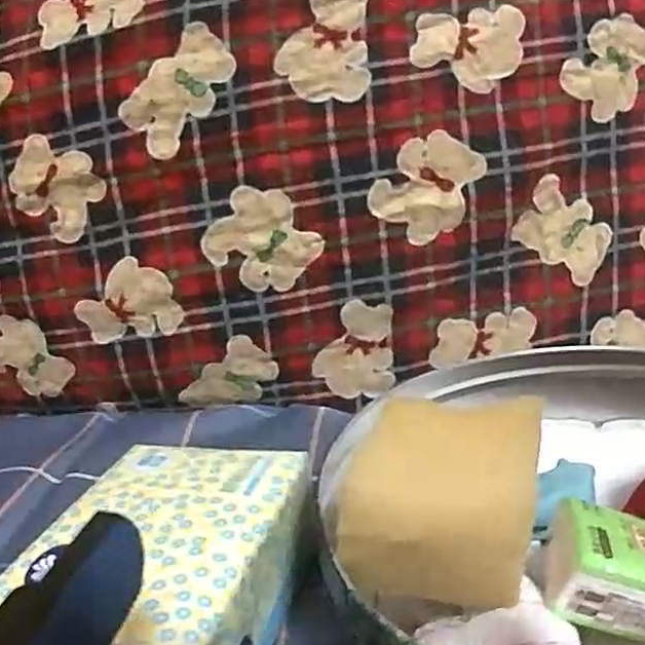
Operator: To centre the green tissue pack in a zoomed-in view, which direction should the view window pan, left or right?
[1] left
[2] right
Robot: 2
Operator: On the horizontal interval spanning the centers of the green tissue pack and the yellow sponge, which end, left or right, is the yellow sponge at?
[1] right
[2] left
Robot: 2
